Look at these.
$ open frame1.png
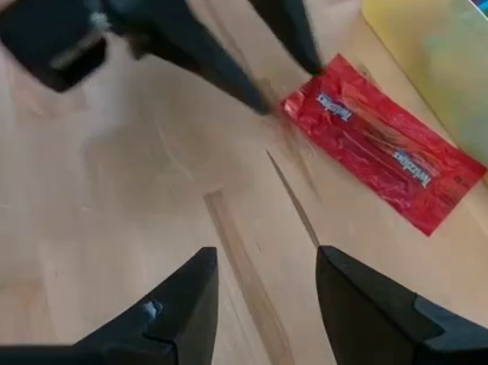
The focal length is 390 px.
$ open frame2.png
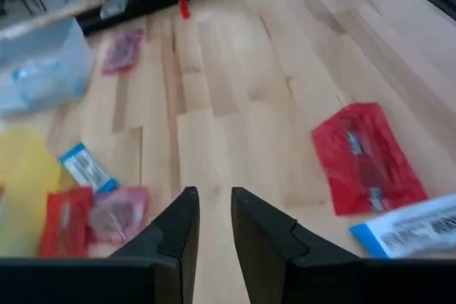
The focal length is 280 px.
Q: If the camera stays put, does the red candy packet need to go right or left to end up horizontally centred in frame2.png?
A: left
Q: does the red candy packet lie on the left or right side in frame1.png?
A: right
